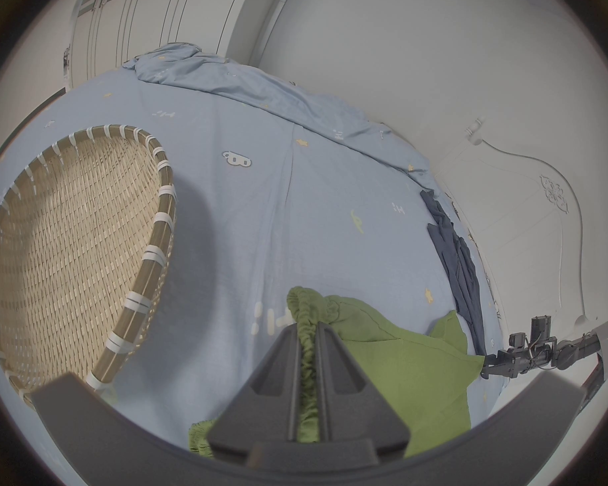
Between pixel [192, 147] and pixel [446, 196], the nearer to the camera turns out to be pixel [192, 147].
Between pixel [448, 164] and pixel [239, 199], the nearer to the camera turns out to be pixel [239, 199].
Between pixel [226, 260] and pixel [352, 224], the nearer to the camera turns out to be pixel [226, 260].
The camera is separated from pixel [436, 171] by 98.3cm.
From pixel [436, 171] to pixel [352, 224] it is 120.3cm.
